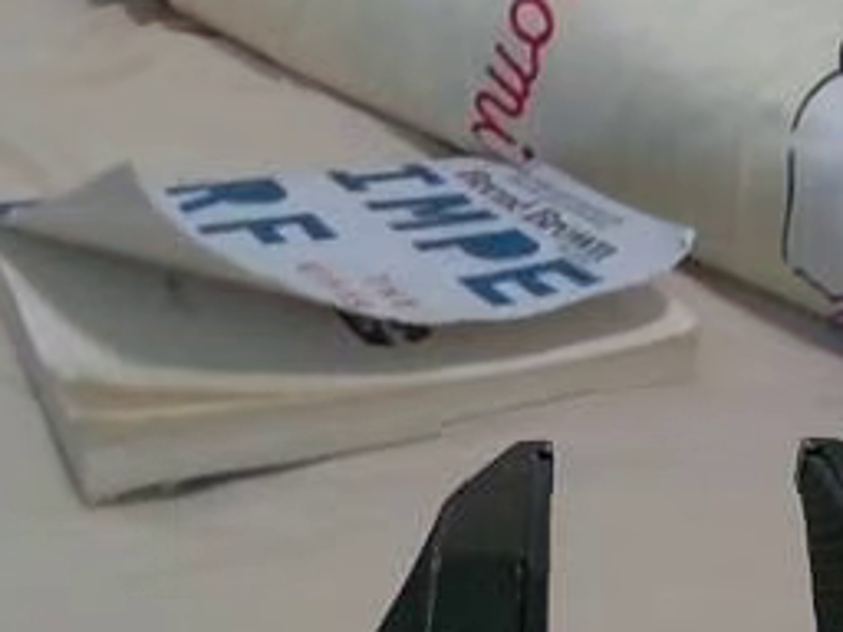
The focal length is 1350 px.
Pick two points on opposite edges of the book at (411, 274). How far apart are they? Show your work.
Real span ~ 20.3 cm
Edges: (17, 355), (650, 226)
Span in the image = sqrt((650 - 17)**2 + (355 - 226)**2) = 646 px
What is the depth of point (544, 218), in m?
0.477
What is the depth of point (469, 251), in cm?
44.6
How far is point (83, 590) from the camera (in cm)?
32.6
